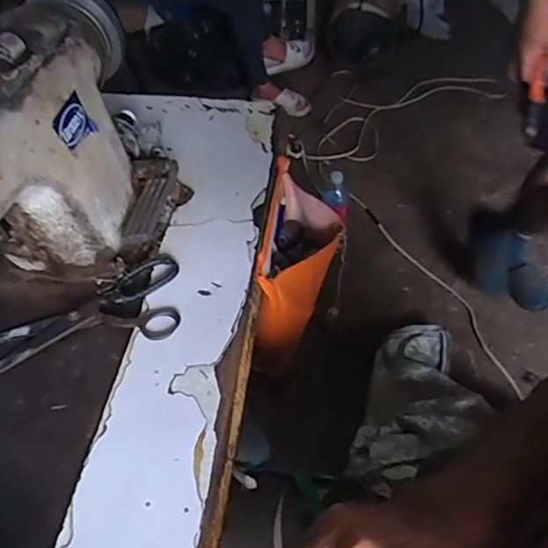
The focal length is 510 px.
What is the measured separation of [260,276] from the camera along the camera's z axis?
0.515m

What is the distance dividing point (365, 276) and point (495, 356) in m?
0.418

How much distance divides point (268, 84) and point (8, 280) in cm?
167.9

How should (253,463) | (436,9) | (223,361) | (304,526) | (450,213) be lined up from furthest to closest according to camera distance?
(436,9) > (450,213) > (253,463) > (304,526) > (223,361)

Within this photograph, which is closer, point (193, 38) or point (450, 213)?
point (450, 213)

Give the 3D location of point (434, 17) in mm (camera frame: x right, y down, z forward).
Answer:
(727, -1166, 2264)

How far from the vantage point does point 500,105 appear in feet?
6.471

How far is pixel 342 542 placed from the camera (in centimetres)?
31.1

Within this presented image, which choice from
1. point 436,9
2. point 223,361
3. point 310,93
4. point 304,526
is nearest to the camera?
point 223,361

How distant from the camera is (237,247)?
1.727 feet

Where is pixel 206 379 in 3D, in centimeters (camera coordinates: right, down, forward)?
(-5.7, 8.9, 43.3)

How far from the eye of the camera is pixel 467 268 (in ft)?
4.710

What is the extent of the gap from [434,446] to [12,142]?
976 mm

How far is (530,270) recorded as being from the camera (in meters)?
1.428

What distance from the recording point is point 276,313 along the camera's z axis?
21.99 inches

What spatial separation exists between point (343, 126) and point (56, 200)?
5.418ft

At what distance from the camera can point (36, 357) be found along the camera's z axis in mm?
453

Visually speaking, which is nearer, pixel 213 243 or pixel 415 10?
pixel 213 243

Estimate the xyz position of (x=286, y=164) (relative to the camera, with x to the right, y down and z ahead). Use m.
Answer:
(0.016, -0.139, 0.641)

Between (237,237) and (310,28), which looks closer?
(237,237)

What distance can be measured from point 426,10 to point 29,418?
2.414 metres

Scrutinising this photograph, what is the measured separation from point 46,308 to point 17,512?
184mm

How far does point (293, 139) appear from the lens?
181.4 centimetres
